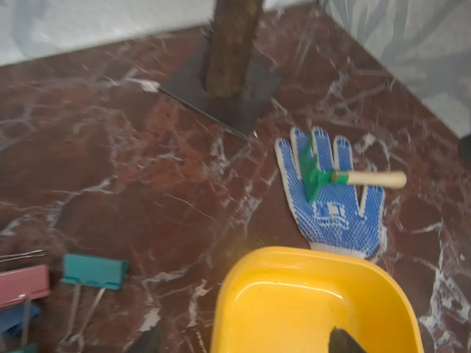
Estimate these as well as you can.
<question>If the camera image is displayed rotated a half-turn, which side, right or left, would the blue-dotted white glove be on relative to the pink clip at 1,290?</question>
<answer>left</answer>
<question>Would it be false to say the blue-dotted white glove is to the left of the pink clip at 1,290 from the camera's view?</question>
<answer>yes</answer>
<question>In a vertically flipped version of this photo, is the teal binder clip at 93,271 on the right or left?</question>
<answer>left</answer>
